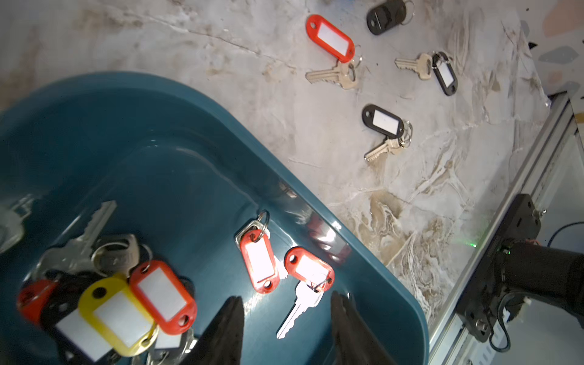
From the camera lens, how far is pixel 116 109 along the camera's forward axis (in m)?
0.08

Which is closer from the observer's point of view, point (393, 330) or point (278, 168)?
point (278, 168)

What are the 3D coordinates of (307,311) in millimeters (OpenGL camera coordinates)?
(16, -98, -175)

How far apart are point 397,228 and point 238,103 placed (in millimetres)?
192

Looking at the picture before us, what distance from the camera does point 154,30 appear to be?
0.434ft

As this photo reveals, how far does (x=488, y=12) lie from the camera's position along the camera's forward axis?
0.869ft

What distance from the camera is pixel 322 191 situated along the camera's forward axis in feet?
0.59

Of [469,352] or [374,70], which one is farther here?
[469,352]

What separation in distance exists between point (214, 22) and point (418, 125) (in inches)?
8.44

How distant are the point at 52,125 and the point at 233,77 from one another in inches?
4.21

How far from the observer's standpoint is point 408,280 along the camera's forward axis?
224mm

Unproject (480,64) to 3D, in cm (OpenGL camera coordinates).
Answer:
(24.5, 15.0, -26.2)

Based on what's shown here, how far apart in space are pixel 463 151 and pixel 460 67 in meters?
0.10

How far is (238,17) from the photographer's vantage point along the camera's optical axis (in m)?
0.15

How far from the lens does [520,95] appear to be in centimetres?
29.9

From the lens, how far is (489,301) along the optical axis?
0.26m

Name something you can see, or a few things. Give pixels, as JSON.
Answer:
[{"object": "storage box", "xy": [372, 284]}]

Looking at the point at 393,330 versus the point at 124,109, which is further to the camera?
the point at 393,330
